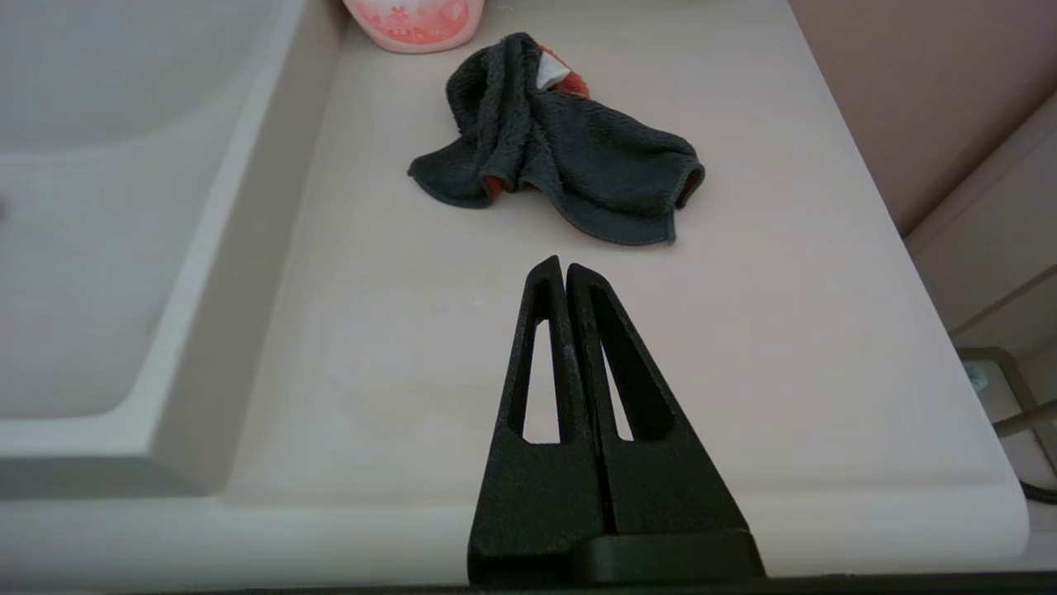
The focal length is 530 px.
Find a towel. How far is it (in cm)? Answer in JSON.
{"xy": [561, 144], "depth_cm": 32.1}
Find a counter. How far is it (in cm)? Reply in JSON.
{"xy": [462, 348], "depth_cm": 28.8}
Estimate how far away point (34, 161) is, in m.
0.452
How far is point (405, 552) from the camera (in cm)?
23.7
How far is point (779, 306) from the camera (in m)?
0.299
